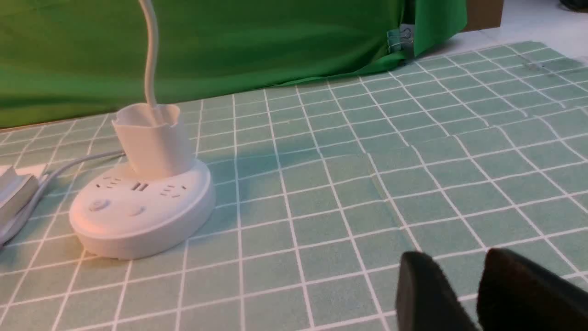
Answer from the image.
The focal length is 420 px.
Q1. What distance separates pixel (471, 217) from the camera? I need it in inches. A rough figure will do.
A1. 14

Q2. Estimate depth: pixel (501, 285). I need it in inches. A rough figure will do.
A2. 4

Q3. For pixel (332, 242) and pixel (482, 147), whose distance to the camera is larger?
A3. pixel (482, 147)

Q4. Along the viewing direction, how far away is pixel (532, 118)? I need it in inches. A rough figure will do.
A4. 18

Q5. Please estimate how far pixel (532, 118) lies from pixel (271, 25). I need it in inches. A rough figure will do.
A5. 14

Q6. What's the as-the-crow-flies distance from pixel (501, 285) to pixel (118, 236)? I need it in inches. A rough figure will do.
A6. 12

